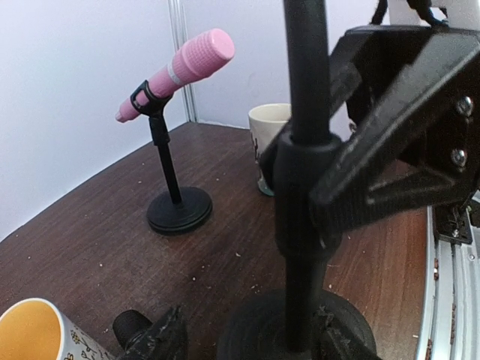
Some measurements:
[request] Suppose someone stood far beyond both objects, looking straight back toward the camera. Which would be nearer to them, the cream mug @ x=264, y=133 or the pink microphone @ x=205, y=52?
Options: the cream mug | the pink microphone
[reply] the cream mug
[request] If the camera may only move in a straight line, which of the pink microphone @ x=205, y=52 or the cream mug @ x=264, y=133 is the longer trip to bump?
Options: the cream mug | the pink microphone
[reply] the cream mug
[request] Calling sorted(objects, key=lambda o: o.y) on pixel coordinates with y pointing down, which is last, the pink microphone @ x=205, y=52 or the cream mug @ x=264, y=133?
Options: the cream mug | the pink microphone
[reply] the cream mug
